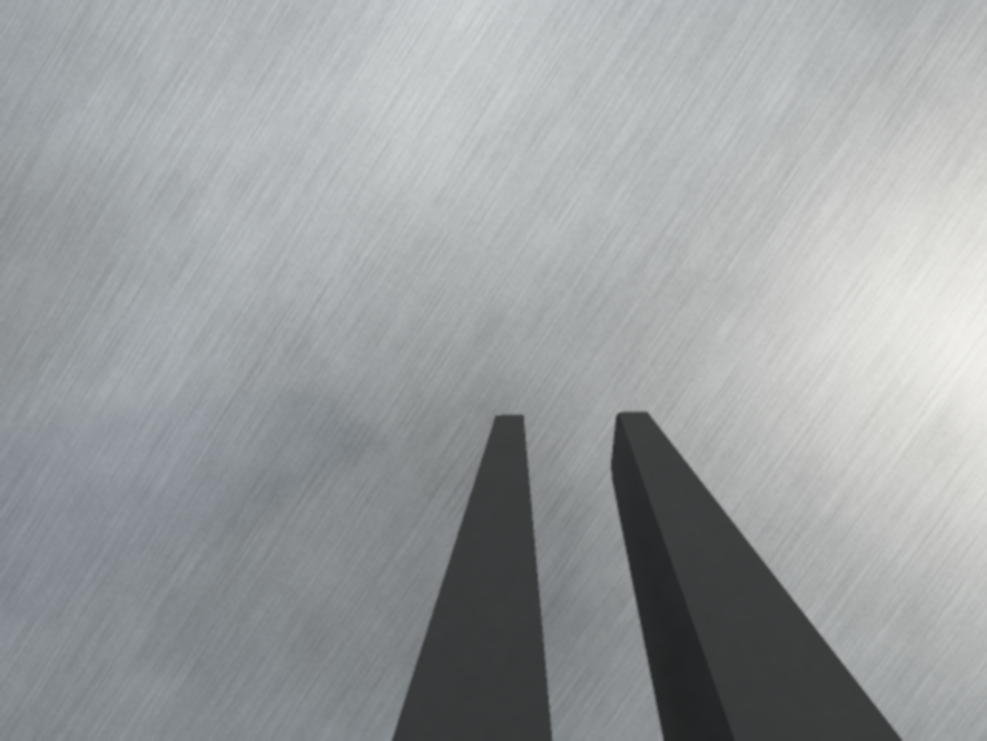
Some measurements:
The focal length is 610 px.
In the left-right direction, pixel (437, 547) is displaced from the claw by 0.022 m to the left.
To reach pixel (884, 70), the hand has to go right.
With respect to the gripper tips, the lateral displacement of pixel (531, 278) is 0.004 m to the left.
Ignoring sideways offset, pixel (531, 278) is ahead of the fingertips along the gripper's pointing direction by 0.036 m.
